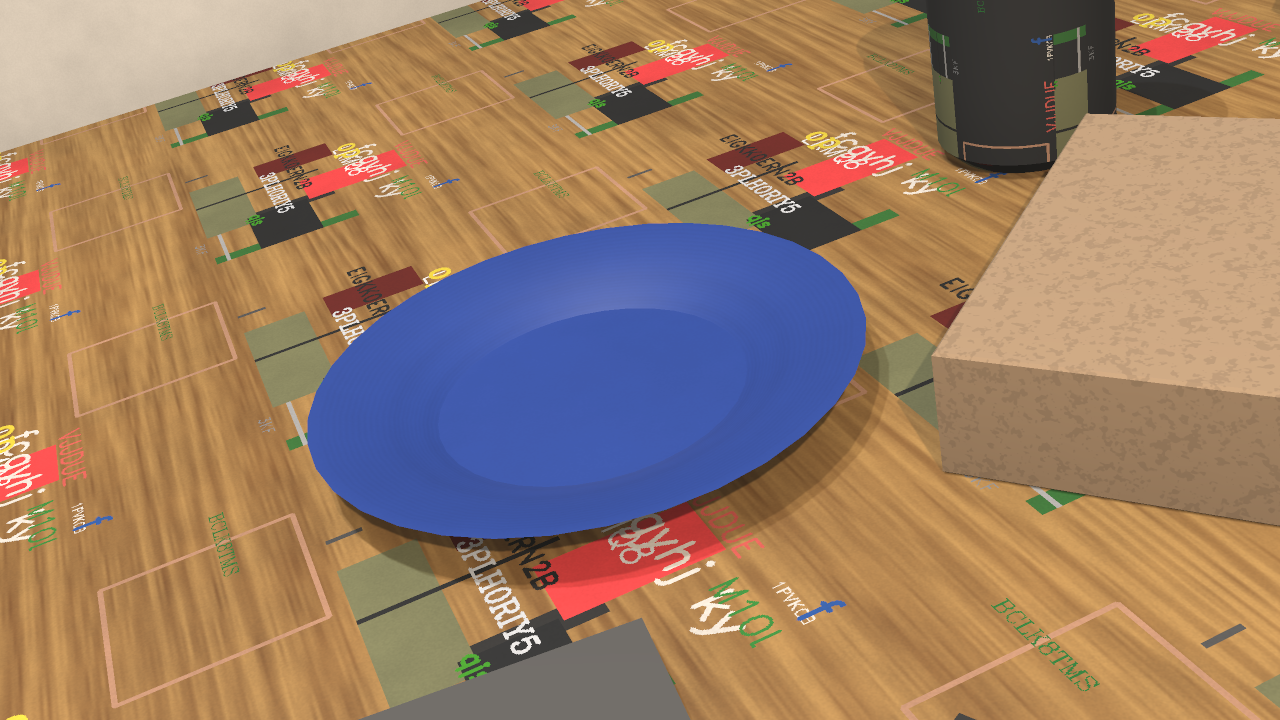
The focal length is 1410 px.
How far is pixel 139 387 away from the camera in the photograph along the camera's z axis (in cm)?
50.7

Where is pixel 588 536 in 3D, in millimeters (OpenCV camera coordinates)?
(-14, 48, 383)

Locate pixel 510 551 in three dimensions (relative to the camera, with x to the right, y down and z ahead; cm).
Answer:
(-3.5, 5.2, 38.4)

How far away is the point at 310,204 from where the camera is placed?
0.623 metres

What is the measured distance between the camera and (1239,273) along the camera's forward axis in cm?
36.1

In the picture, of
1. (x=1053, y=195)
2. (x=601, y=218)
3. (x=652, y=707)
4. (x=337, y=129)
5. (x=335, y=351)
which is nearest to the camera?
(x=652, y=707)

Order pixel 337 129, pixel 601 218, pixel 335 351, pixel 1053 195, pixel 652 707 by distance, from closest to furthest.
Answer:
pixel 652 707, pixel 1053 195, pixel 335 351, pixel 601 218, pixel 337 129

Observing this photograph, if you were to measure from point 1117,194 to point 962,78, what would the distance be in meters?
0.110

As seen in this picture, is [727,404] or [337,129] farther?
[337,129]

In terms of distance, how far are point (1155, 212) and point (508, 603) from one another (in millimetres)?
210

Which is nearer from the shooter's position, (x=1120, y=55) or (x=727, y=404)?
(x=727, y=404)

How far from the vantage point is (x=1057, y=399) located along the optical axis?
1.134 feet

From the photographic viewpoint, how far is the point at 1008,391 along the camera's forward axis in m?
0.352

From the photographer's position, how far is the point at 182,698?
359mm

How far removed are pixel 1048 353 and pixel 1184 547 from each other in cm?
5.6

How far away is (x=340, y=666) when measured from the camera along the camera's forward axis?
1.173 ft

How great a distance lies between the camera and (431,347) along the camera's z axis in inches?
18.46

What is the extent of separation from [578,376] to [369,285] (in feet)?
0.432

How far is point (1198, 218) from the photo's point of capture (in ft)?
1.273

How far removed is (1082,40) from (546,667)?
0.972 feet

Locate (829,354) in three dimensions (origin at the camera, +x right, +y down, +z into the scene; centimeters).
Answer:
(5.5, -0.2, 41.1)

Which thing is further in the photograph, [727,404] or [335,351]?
[335,351]

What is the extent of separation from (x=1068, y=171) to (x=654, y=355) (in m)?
0.139
